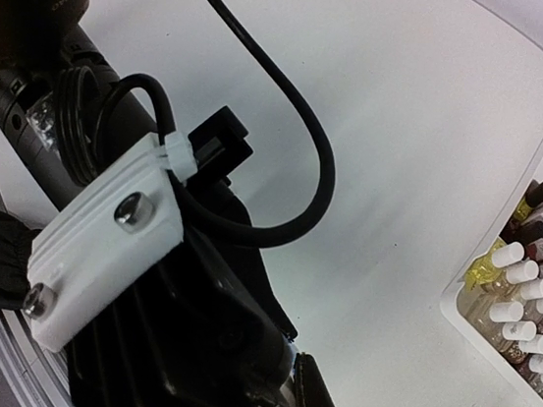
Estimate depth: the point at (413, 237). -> Close to 11.7 in.
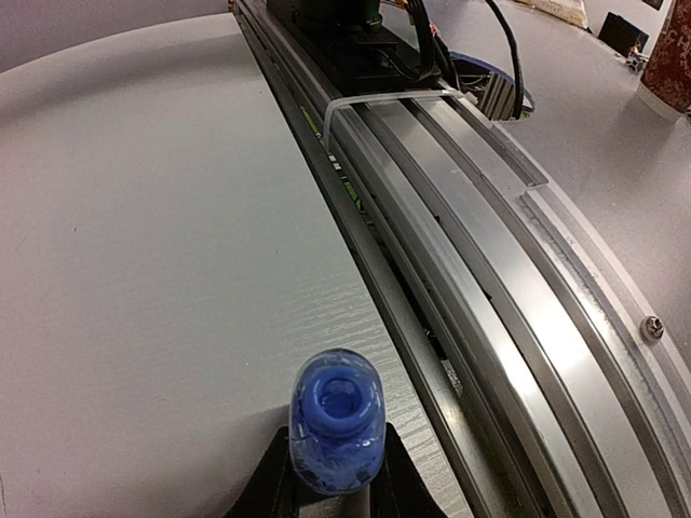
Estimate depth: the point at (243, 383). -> Close to 4.2 in.
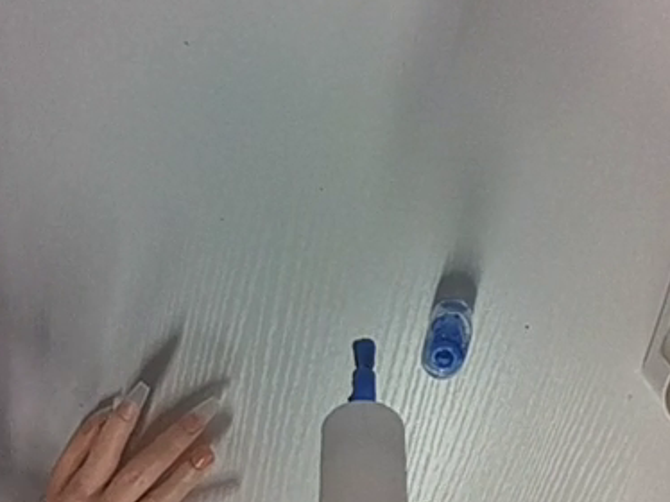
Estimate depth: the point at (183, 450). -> Close to 12.2 in.
